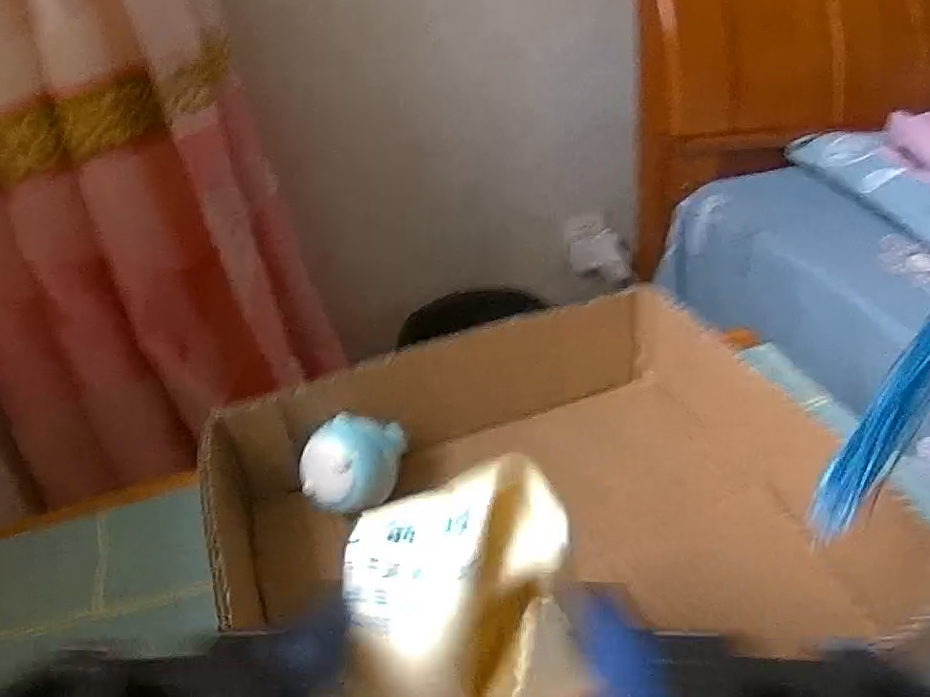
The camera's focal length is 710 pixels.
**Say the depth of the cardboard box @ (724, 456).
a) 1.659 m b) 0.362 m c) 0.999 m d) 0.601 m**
b) 0.362 m

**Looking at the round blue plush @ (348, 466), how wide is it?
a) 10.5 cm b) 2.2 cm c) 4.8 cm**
c) 4.8 cm

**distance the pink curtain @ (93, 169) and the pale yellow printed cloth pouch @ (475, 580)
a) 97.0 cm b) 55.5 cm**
b) 55.5 cm

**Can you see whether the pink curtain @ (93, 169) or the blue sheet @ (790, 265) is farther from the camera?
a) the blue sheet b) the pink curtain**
a) the blue sheet

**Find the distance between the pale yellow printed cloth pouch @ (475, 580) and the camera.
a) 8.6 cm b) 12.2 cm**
b) 12.2 cm

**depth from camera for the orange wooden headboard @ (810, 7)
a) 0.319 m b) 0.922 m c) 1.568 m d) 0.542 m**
b) 0.922 m

